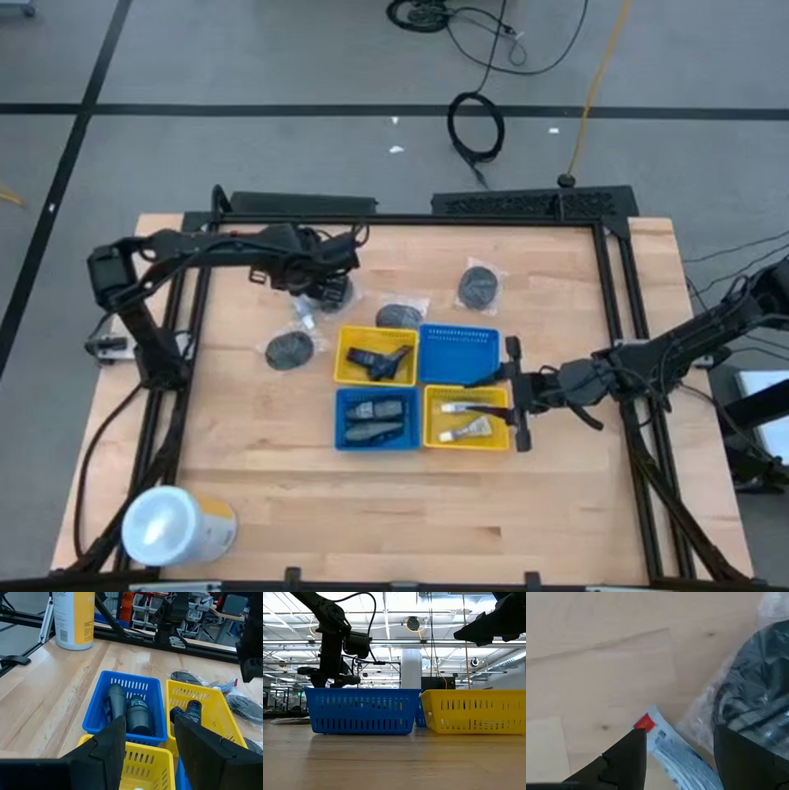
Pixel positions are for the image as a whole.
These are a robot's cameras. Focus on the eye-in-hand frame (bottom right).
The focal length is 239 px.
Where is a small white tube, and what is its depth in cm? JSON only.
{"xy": [678, 764], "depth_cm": 15.9}
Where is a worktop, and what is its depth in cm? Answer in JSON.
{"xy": [529, 667], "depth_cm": 18.9}
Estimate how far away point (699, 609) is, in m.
0.156
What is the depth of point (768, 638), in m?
0.138
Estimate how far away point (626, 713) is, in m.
0.172
